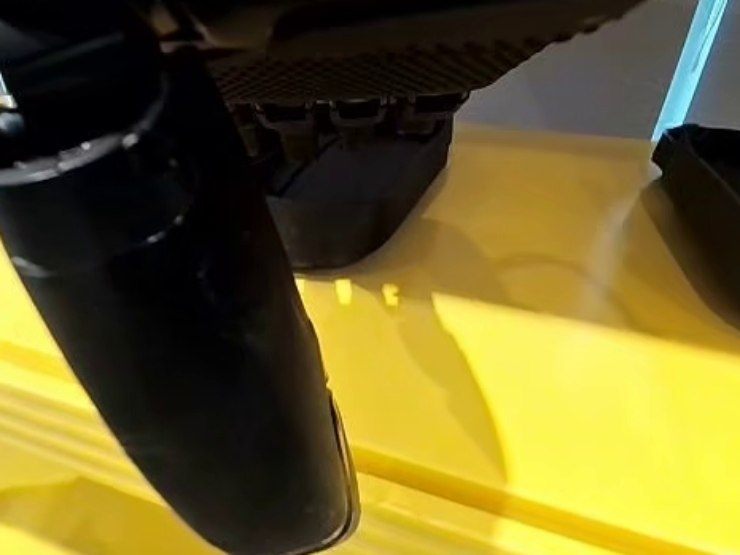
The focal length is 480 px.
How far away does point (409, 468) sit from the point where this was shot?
146 mm
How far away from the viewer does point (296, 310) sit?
74 mm
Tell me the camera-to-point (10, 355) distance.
170 mm
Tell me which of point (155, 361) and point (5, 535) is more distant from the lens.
point (5, 535)
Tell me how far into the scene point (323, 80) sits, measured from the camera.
77 mm
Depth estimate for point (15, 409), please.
164 mm
